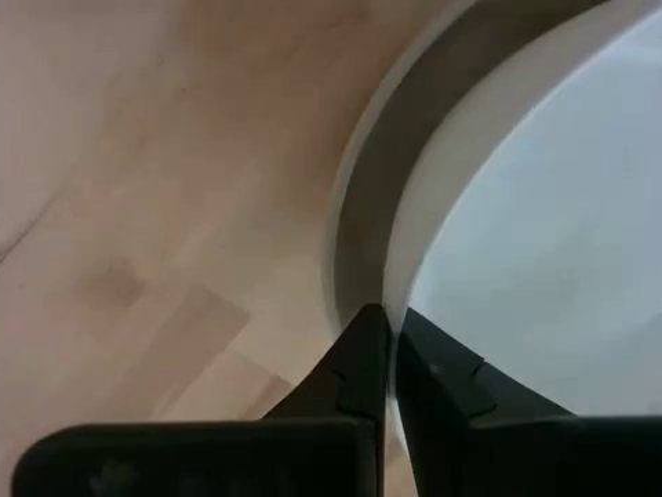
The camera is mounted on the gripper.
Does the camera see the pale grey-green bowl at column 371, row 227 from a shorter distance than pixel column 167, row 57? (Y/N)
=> N
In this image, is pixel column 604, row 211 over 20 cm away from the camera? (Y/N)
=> N
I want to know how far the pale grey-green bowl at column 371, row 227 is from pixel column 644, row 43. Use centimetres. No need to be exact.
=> about 10 cm
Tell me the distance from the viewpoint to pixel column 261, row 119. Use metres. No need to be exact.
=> about 0.16 m
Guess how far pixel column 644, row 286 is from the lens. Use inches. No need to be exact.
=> about 6 in
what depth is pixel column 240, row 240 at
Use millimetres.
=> about 177 mm
